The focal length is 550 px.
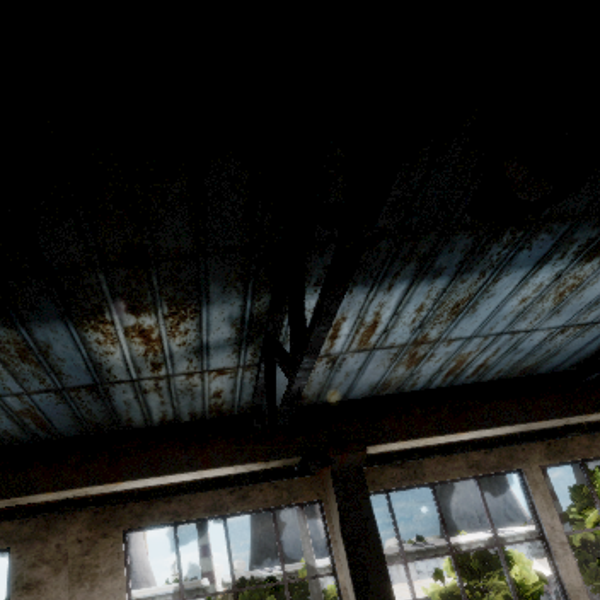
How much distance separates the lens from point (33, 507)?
9076mm

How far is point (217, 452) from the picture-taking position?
722 cm

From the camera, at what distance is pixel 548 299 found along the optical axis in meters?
8.90

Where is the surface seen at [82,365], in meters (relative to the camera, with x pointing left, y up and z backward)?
(3.17, -0.96, -7.55)

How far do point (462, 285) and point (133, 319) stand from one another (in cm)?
451

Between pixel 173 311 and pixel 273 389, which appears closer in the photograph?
pixel 173 311

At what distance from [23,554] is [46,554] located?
1.37ft

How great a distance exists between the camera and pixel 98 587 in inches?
342

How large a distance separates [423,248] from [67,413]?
6.39 meters

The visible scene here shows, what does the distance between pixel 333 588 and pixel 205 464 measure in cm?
2099

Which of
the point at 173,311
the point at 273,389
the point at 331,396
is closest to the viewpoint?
the point at 173,311

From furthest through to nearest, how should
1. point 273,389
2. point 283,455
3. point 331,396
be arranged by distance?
point 331,396
point 273,389
point 283,455

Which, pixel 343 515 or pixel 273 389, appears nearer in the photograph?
pixel 343 515

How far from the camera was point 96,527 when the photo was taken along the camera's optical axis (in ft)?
30.1

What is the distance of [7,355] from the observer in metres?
6.87

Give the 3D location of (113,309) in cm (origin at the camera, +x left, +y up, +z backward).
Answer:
(231, -13, -650)

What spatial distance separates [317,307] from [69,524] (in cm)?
730

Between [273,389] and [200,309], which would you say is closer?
[200,309]

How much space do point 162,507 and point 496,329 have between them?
6.67m

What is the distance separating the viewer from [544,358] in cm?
1137

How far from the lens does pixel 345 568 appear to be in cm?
702

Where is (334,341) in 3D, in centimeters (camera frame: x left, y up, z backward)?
(-50, -70, -864)

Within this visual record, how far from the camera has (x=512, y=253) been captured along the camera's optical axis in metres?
7.43
